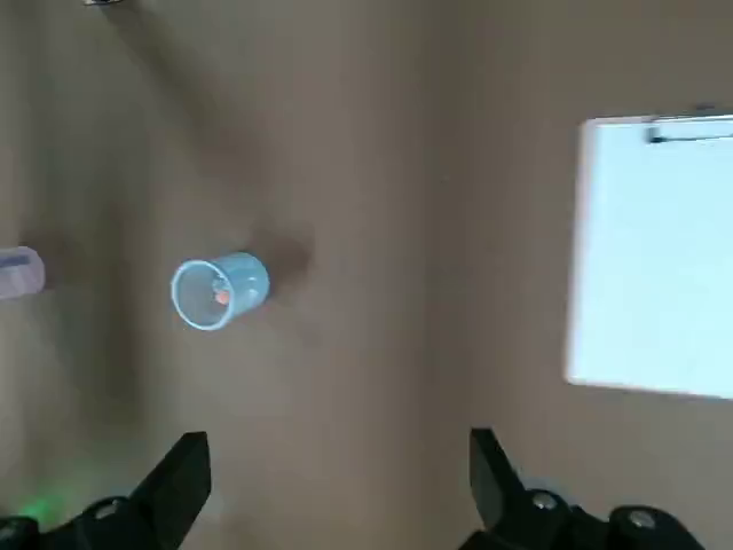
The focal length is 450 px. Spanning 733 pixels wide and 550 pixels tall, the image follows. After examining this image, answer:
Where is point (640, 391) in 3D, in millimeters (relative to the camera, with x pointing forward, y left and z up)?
(521, -323, -136)

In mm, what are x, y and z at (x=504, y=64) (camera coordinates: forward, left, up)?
(496, -153, 239)

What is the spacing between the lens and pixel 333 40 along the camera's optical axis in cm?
54.2

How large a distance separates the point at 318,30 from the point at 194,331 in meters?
0.464

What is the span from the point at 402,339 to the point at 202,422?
370 mm

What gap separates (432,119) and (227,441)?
573 mm

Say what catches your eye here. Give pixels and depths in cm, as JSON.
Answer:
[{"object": "clipboard", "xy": [659, 253], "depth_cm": 48.9}, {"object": "blue cup", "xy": [219, 290], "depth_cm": 60.3}]

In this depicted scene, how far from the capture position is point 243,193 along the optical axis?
617mm

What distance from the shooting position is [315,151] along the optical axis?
576 mm

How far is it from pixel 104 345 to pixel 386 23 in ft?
2.176

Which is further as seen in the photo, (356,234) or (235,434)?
(235,434)

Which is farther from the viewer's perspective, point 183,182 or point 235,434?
point 235,434

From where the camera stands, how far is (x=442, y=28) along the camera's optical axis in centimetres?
50.6

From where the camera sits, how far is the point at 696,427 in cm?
51.2

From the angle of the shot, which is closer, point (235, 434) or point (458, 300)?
point (458, 300)

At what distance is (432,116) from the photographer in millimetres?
528

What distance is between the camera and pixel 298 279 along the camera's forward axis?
618mm

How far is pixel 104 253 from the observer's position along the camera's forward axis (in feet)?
2.318
